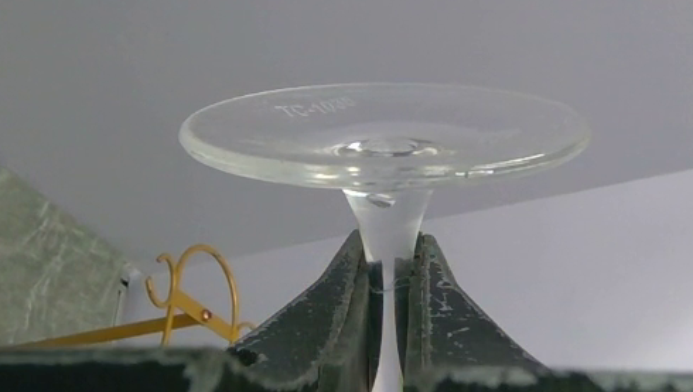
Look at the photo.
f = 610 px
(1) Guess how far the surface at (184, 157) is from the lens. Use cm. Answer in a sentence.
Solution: The estimated depth of the surface at (184, 157) from the camera is 77.0 cm.
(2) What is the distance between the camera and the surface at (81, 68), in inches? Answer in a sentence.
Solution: The range from the camera to the surface at (81, 68) is 25.3 in.
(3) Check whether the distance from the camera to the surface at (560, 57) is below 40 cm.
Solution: no
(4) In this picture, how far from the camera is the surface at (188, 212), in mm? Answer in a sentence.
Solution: The range from the camera to the surface at (188, 212) is 867 mm.
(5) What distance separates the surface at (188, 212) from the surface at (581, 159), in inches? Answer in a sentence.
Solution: The distance of the surface at (188, 212) from the surface at (581, 159) is about 21.1 in.
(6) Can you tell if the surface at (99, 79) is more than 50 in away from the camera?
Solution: no
